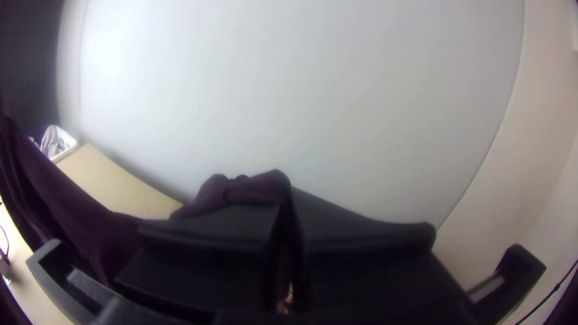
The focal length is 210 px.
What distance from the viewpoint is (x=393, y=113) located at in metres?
0.50

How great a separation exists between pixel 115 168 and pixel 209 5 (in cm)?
66.4

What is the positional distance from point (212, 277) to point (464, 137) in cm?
72.6

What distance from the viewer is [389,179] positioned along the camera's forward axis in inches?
23.33

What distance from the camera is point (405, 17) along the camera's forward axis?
38.0cm

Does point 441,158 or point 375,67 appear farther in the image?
point 441,158

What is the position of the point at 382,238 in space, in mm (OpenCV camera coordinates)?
(19, 17, 40)

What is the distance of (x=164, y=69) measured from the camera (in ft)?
1.79

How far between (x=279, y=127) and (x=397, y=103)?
329 millimetres

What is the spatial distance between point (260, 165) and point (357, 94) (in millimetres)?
344

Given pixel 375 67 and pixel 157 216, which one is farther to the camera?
pixel 157 216

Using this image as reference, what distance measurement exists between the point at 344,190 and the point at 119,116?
0.92 meters

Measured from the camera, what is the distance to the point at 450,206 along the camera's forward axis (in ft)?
1.99

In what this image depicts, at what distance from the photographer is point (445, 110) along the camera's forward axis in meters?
0.47

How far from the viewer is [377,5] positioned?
0.38m

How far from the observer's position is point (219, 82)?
540mm

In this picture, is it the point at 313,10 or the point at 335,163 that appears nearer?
the point at 313,10

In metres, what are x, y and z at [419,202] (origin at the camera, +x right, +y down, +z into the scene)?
(0.441, 0.149, 0.614)

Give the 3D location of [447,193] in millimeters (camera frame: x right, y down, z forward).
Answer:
(551, 129, 585)

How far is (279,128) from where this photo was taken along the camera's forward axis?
57.3 centimetres

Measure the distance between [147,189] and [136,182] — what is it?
5.6 centimetres
